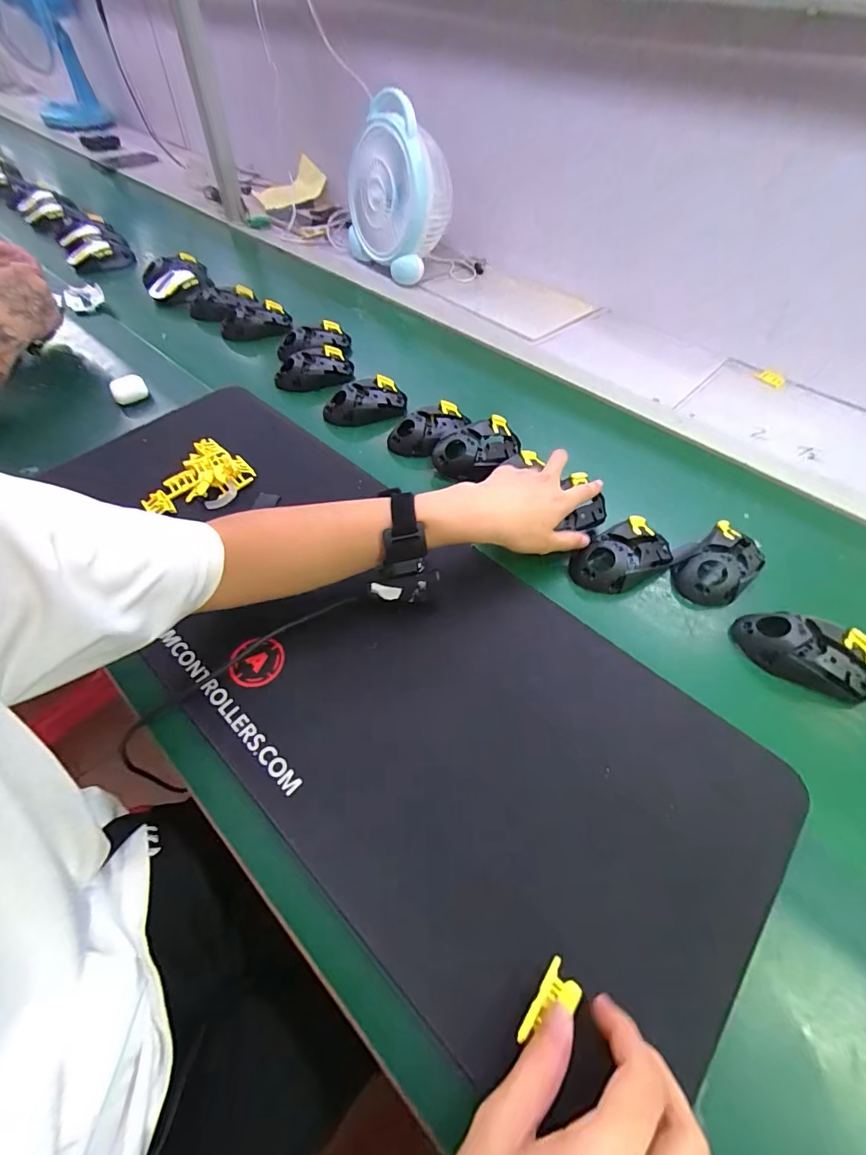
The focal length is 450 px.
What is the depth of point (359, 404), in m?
0.615
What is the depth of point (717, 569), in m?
0.457
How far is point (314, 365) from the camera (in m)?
0.654
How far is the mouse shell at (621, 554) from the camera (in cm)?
47.8
